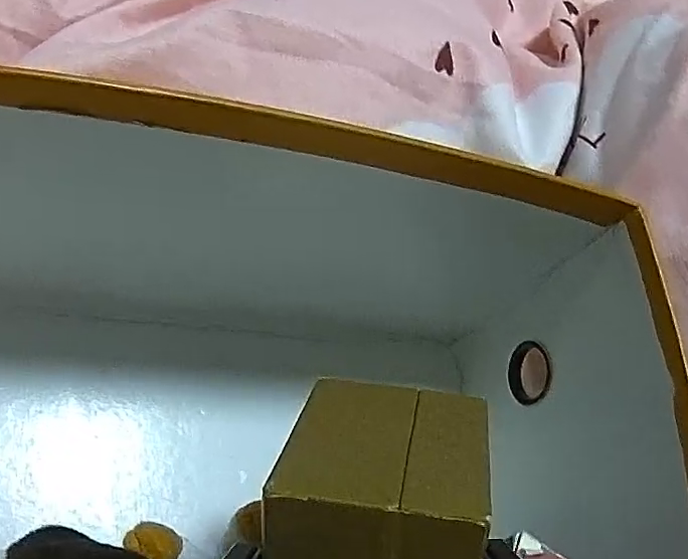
I'm trying to figure out if pixel (535, 379) or the large storage box at (169, 106) is closer to the camera. Which? Answer: the large storage box at (169, 106)
Estimate the real-world distance between pixel (89, 367) and the large storage box at (169, 106). Answer in inches. A rough figure will do. Answer: 4 inches
Find the depth of pixel (642, 218). Answer in inches. A rough figure will do. Answer: 9 inches
How far is pixel (24, 495) located from pixel (602, 195)? Answer in inches. A rough figure will do. Answer: 8 inches
